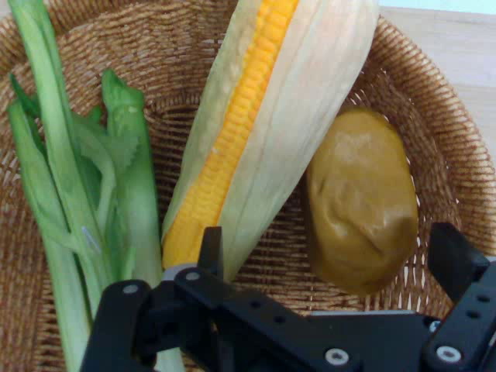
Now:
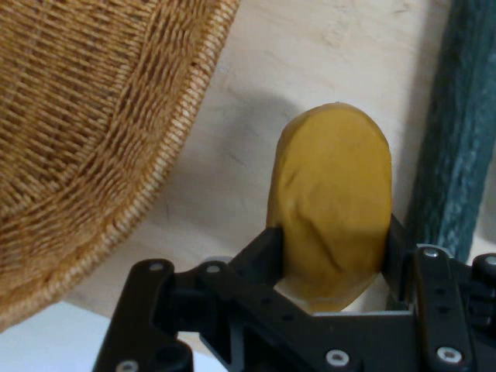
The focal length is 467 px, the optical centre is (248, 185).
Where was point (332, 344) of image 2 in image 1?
on the gripper
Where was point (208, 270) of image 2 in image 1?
on the gripper
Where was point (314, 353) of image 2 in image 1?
on the gripper
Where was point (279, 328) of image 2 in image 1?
on the gripper
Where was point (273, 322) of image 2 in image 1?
on the gripper
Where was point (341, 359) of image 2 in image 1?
on the gripper
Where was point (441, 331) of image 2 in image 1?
on the gripper
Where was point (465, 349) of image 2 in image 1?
on the gripper
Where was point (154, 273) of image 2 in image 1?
on the gripper
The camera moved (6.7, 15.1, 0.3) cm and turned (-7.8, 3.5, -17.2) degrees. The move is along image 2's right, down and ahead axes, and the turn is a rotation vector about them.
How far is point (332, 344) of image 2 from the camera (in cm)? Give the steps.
Same point in image 1: it moves with the camera, so can't triangulate
Depth by eye ≈ 9.7 cm
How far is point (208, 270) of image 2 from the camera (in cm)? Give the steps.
Same point in image 1: it moves with the camera, so can't triangulate
Depth by eye ≈ 14.1 cm
